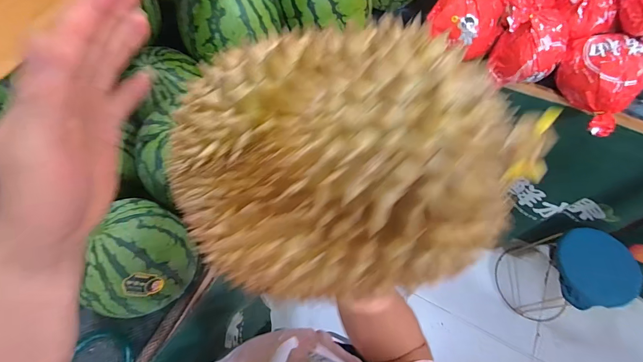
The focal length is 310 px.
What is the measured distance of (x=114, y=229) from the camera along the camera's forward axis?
48.6 centimetres

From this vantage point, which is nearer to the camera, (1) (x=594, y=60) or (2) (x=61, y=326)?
(2) (x=61, y=326)

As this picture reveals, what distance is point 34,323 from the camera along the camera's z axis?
222 mm

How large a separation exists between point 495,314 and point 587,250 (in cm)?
54.6

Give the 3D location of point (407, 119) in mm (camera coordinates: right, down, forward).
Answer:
(35, -25, 125)

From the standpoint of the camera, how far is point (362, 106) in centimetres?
13.1

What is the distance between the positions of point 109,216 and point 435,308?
1.52m

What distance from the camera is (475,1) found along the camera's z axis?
803mm

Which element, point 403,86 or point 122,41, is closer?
point 403,86

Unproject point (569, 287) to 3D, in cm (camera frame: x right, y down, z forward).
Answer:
(98.9, 42.2, 121.4)

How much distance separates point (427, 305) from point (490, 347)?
1.100 feet

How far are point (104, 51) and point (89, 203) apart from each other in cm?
10.1

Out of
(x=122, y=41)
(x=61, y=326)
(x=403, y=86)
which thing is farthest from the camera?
(x=61, y=326)

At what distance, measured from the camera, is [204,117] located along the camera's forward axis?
19.6 centimetres

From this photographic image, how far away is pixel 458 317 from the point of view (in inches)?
60.37

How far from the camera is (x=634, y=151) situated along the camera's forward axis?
1.00m

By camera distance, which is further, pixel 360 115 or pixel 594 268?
pixel 594 268

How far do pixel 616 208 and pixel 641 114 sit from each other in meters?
0.53

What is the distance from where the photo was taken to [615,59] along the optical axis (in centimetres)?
78.0

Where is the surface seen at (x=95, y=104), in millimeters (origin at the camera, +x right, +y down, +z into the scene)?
(-152, -52, 206)

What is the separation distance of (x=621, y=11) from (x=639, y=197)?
740 millimetres

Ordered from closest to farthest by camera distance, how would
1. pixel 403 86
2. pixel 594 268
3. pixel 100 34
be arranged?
pixel 403 86 < pixel 100 34 < pixel 594 268

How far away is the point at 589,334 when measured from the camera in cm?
152.8
